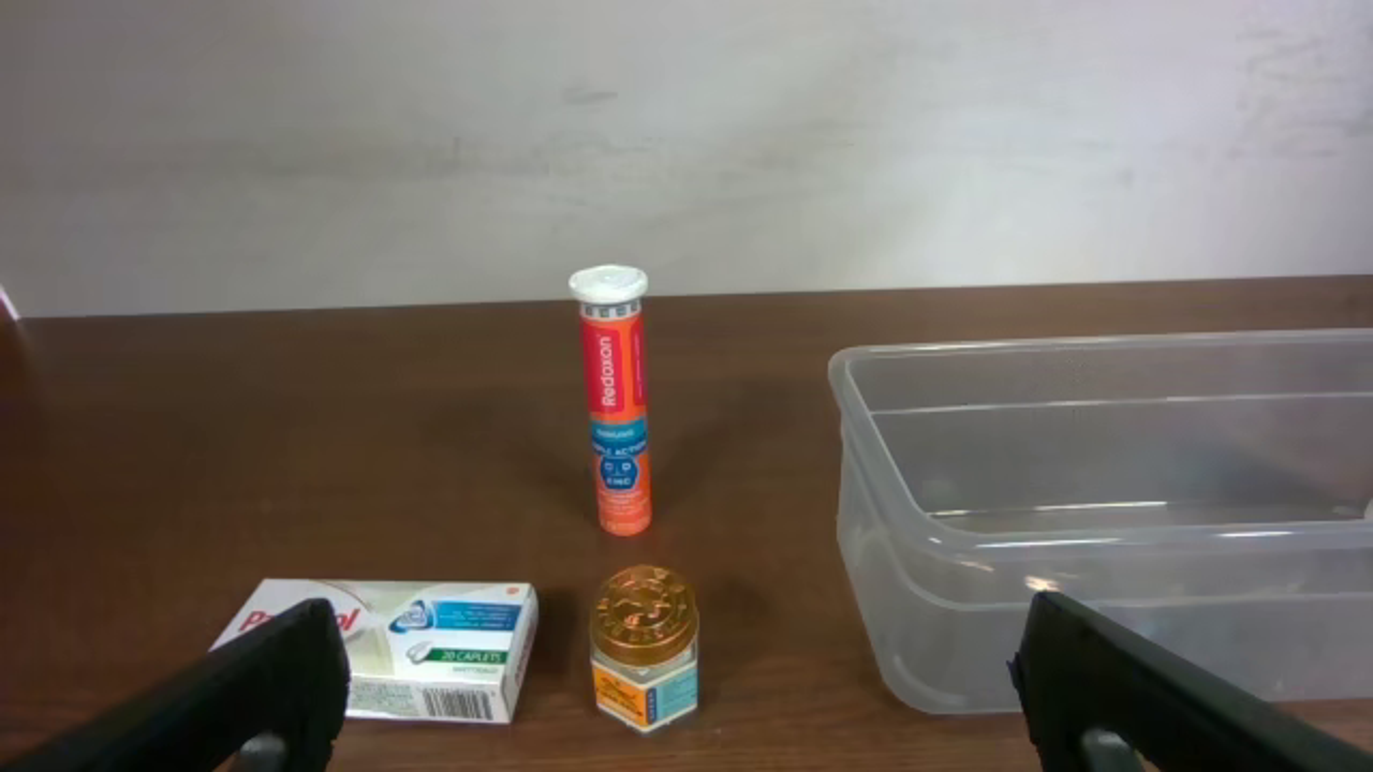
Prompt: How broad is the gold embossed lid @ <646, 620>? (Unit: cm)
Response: 3.8 centimetres

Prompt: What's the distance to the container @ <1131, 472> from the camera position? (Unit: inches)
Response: 13.9 inches

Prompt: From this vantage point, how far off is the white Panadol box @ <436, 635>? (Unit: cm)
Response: 26.6 centimetres

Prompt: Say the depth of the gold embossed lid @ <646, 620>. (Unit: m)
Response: 0.246 metres

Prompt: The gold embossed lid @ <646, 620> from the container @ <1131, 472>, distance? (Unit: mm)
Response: 267 millimetres

